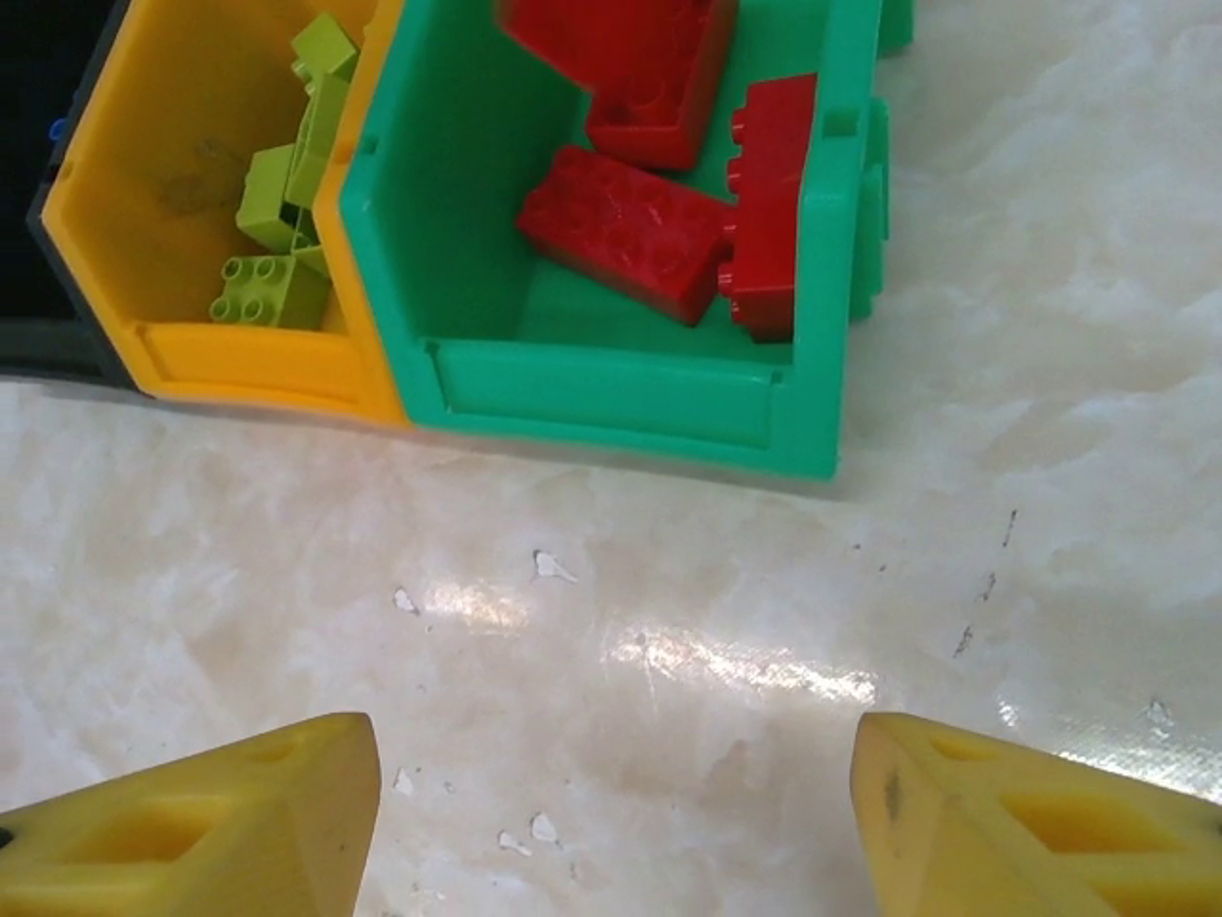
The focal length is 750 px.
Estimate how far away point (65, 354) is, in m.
0.287
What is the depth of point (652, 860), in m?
0.192
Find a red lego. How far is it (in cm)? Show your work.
Location: (642, 234)
Endpoints: (603, 282), (656, 175)
Apparent size = sqrt((656 - 603)**2 + (282 - 175)**2) = 119 px
True size ~ 3.4 cm
Distance = focal length * true size / apparent size = 750 * 3.4 / 119 = 21.4 cm
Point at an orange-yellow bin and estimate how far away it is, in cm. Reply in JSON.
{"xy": [197, 90], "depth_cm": 26.3}
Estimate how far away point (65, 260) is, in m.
0.243
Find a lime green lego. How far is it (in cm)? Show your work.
Location: (273, 291)
Endpoints: (226, 286), (327, 295)
Apparent size = sqrt((327 - 226)**2 + (295 - 286)**2) = 101 px
True size ~ 3.7 cm
Distance = focal length * true size / apparent size = 750 * 3.7 / 101 = 27.5 cm
